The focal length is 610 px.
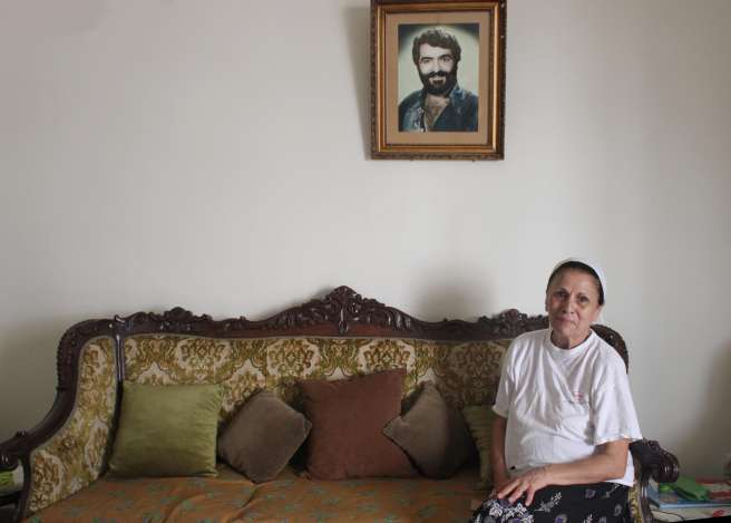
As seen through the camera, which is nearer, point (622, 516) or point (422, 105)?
point (622, 516)

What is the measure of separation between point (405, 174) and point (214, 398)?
50.4 inches

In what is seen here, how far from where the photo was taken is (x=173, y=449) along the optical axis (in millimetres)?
2391

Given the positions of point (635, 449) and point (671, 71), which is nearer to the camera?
point (635, 449)

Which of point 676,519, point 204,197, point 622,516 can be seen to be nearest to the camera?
point 622,516

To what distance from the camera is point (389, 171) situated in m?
2.78

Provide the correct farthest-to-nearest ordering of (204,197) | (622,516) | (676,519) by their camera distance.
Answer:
(204,197) > (676,519) > (622,516)

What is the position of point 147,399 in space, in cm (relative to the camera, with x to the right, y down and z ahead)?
(-89, 56, 249)

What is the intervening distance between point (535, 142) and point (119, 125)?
6.27ft

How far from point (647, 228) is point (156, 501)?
2323 mm

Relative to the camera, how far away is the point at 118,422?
2549 millimetres

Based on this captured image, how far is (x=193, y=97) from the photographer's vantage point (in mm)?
2811

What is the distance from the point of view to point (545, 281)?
278 centimetres

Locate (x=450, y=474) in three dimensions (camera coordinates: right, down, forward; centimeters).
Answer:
(33, 83, 239)

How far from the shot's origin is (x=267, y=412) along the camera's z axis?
248 cm

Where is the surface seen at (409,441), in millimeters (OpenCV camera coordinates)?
(171, 696, 2373)

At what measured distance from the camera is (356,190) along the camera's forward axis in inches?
110

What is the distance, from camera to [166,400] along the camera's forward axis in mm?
2488

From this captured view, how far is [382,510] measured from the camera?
2.09 m

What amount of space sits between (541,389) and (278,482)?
106cm

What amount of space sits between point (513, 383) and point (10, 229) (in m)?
2.40

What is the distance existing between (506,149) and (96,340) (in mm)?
1963
